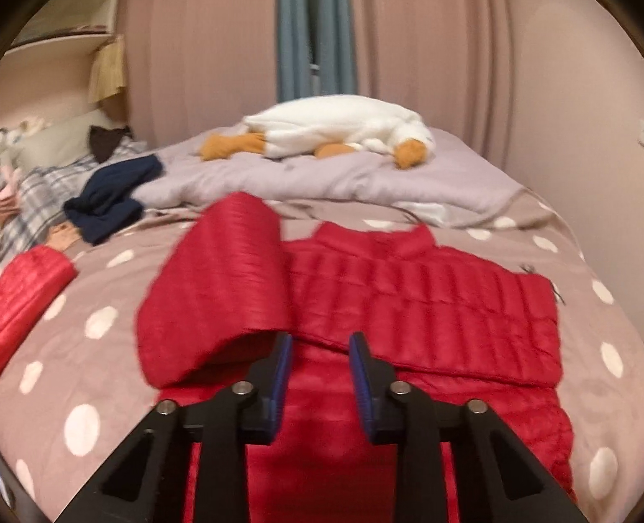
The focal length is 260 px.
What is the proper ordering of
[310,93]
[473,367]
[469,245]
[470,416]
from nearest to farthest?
[470,416] < [473,367] < [469,245] < [310,93]

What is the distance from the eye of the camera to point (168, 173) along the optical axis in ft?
2.288

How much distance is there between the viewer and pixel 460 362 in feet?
0.622

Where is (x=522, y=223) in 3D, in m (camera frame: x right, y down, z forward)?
(0.432, -0.088, 0.431)

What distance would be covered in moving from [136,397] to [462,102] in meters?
1.512

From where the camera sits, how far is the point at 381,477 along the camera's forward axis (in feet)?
0.387

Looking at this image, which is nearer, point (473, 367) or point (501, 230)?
point (473, 367)

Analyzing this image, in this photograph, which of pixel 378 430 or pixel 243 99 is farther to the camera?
pixel 243 99

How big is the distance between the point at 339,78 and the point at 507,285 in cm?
116.6

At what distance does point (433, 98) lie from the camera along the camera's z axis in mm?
988

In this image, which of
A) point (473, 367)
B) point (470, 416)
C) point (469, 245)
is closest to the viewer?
point (470, 416)

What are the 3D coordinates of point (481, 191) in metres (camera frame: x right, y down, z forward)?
(0.357, -0.162, 0.487)

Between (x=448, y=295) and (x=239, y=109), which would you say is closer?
(x=448, y=295)

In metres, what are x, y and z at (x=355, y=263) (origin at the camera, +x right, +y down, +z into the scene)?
(0.038, 0.003, 0.291)

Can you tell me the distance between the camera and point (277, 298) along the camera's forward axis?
6.75 inches

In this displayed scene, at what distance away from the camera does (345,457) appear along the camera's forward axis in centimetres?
13.4

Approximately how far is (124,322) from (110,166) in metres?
0.645

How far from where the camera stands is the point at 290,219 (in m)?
0.469

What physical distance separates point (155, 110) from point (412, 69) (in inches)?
55.17

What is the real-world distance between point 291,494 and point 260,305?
130 millimetres

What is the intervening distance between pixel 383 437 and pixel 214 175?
59.3cm

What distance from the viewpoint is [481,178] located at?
0.557 m

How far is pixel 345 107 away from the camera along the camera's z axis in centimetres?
61.1
